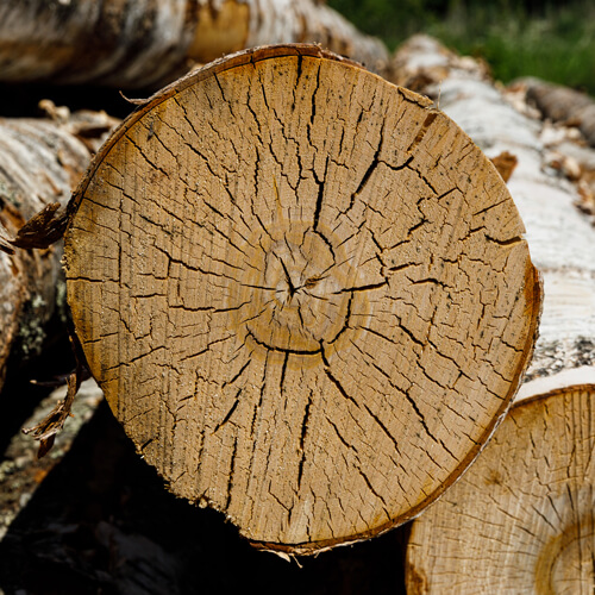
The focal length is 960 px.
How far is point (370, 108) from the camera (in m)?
0.469
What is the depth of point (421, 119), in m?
0.470
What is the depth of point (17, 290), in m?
0.628
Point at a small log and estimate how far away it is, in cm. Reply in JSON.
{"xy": [301, 295], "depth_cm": 48.5}
